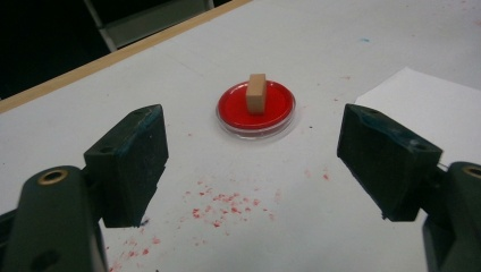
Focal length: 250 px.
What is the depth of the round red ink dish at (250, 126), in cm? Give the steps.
True size ≈ 7.6 cm
Edge pixels: (217, 112), (294, 108)
Size in pixels = √((294 - 217)² + (112 - 108)²) = 77 px
Distance = focal length · true size / size in pixels = 250 · 7.6 / 77 = 24.7 cm
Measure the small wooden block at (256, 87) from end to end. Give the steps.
True size ≈ 3.9 cm
Edge pixels: (256, 74), (256, 113)
Size in pixels = 113 - 74 = 39 px
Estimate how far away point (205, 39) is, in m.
0.410
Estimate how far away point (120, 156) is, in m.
0.072
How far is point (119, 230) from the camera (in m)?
0.188
